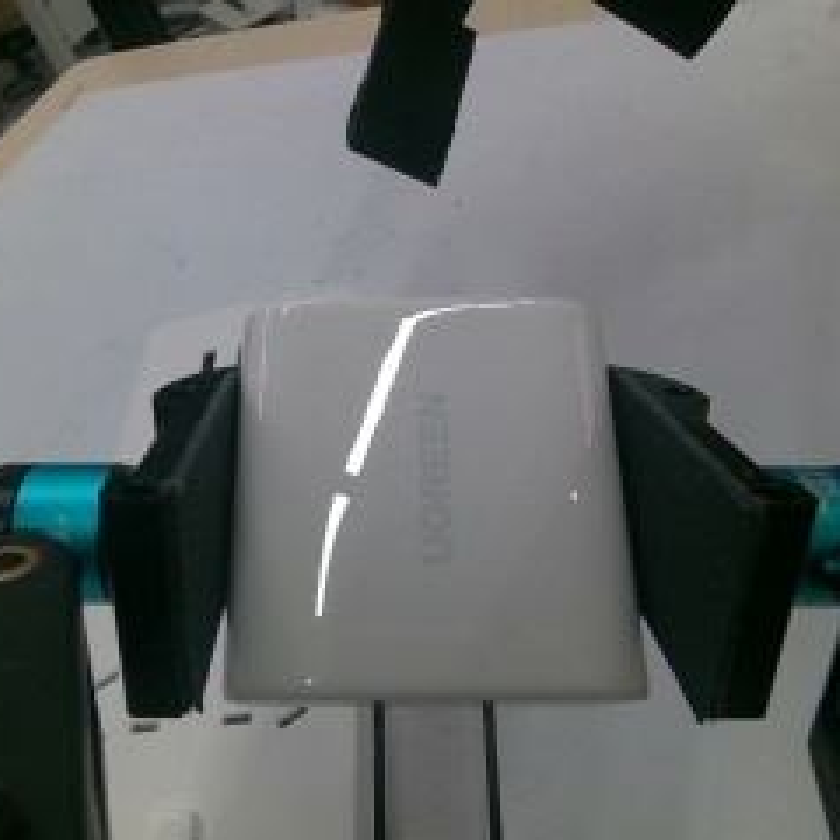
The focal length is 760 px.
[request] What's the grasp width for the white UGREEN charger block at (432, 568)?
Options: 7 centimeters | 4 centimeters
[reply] 4 centimeters
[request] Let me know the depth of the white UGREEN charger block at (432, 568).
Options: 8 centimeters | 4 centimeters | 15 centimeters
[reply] 8 centimeters
